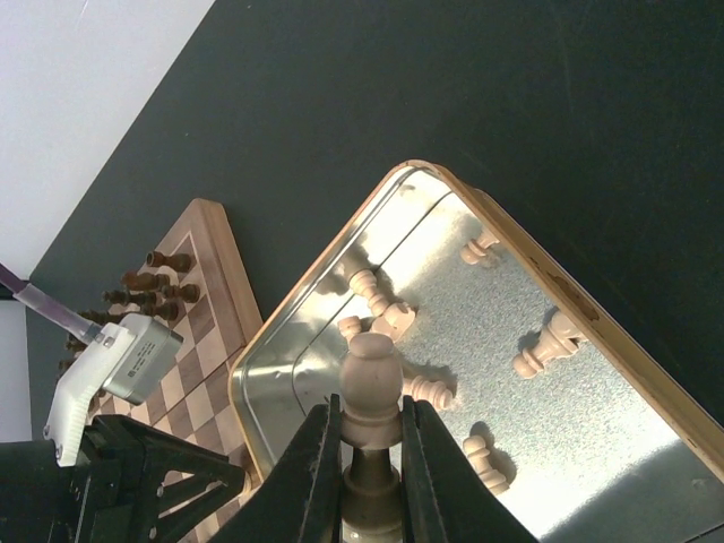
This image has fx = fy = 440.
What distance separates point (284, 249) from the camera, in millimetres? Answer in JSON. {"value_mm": 331}
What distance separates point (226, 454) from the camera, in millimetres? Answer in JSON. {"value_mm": 311}
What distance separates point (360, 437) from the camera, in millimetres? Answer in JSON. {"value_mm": 82}
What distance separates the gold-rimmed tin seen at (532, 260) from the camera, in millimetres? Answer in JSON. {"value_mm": 173}
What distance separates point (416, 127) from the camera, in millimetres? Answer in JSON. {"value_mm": 266}
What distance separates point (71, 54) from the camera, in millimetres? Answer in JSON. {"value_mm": 471}
